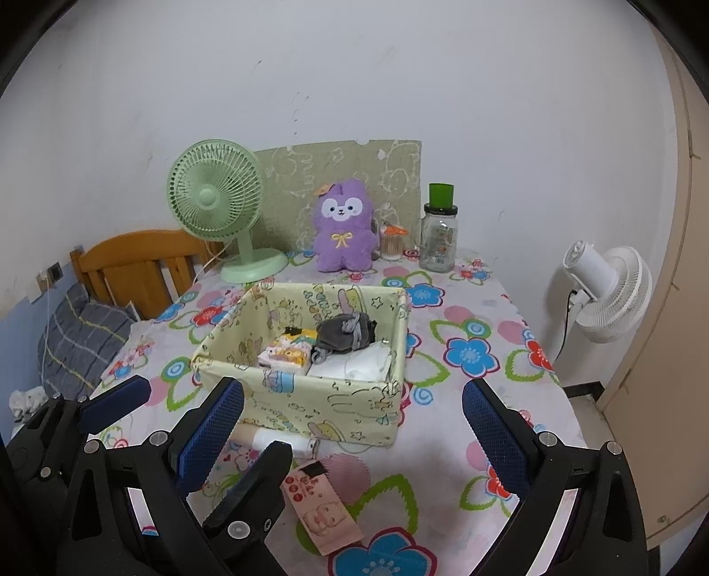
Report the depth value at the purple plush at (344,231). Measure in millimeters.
I'd estimate 557 mm.
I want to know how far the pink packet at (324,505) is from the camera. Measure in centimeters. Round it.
Maybe 18 cm.
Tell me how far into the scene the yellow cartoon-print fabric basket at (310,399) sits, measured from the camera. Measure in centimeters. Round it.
Maybe 21 cm.
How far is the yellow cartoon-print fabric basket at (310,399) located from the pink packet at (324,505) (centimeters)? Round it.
It's about 10 cm.
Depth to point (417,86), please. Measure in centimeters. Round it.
Its depth is about 47 cm.
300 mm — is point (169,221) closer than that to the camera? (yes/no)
no
